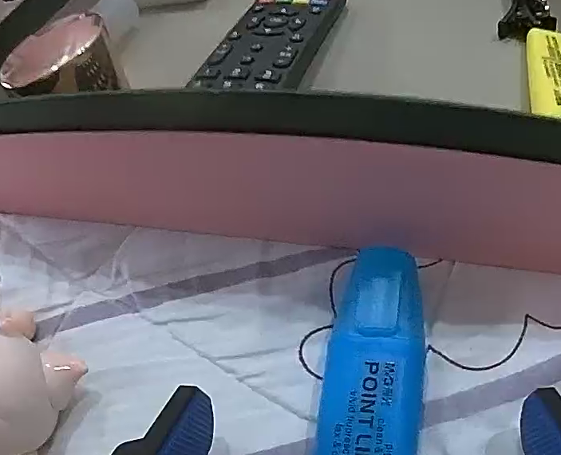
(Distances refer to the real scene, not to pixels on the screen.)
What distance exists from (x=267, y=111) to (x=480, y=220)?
0.06 metres

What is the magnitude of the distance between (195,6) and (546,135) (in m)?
0.23

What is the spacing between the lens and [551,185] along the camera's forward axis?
4.34 inches

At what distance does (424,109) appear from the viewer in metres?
0.11

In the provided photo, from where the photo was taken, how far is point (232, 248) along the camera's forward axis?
0.16m

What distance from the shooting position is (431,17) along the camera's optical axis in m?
0.23

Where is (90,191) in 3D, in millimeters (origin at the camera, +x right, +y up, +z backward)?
(-67, 13, -164)

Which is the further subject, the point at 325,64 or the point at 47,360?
the point at 325,64

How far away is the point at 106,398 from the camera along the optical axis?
0.14 metres

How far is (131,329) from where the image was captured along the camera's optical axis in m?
0.15

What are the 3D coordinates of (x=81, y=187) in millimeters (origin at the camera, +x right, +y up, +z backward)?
(-71, 15, -164)

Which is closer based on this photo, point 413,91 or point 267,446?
point 267,446

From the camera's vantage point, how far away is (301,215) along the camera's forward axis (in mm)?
147

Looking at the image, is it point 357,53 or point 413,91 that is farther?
point 357,53

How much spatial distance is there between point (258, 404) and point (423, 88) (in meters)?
0.14

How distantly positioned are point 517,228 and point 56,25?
0.19 metres

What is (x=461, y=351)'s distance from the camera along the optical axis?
127 millimetres
